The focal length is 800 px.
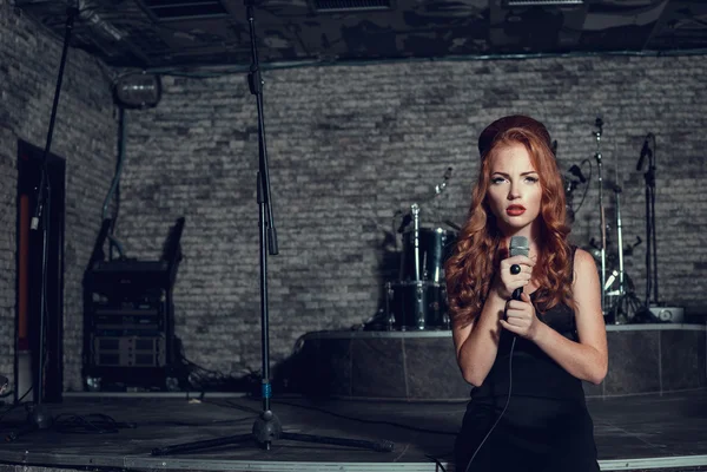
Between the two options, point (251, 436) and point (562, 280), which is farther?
point (251, 436)

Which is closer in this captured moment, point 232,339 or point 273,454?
point 273,454

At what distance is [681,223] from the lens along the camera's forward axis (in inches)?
309

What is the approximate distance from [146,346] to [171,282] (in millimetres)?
632

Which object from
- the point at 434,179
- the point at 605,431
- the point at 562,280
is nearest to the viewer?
the point at 562,280

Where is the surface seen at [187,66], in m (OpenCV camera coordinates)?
(-1.73, -1.77, 8.40)

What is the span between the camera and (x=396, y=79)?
26.9 ft

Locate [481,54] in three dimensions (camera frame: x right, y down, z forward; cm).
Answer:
(129, -182, 809)

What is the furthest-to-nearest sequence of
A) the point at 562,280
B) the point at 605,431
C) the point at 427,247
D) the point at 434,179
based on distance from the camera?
1. the point at 434,179
2. the point at 427,247
3. the point at 605,431
4. the point at 562,280

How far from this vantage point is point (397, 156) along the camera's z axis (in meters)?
8.13

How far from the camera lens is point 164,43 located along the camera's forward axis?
7.70 meters

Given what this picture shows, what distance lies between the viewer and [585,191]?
784 cm

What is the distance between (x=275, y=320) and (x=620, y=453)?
17.1 feet

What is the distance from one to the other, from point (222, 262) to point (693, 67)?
5.07 metres

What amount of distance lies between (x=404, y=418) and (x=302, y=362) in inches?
119

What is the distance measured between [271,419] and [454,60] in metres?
5.52

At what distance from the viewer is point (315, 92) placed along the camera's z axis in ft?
27.1

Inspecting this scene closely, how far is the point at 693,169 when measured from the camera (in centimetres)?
790

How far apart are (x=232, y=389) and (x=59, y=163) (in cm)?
267

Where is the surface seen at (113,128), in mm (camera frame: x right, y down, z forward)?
(-2488, -1118, 8344)

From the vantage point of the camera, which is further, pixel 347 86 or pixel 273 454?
pixel 347 86

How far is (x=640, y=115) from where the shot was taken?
313 inches

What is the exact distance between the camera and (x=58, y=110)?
23.5 feet
